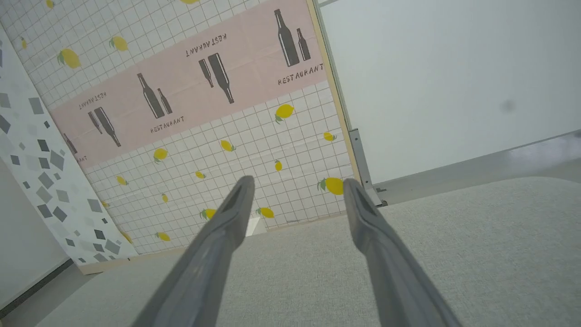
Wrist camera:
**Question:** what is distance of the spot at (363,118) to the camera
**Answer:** ~1.003 meters.

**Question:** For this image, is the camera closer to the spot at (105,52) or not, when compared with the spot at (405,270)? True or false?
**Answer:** False.

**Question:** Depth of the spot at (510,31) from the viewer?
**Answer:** ~0.819 meters.

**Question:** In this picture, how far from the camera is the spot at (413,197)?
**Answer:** ~1.056 meters.

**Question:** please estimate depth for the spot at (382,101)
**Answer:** ~0.970 meters.

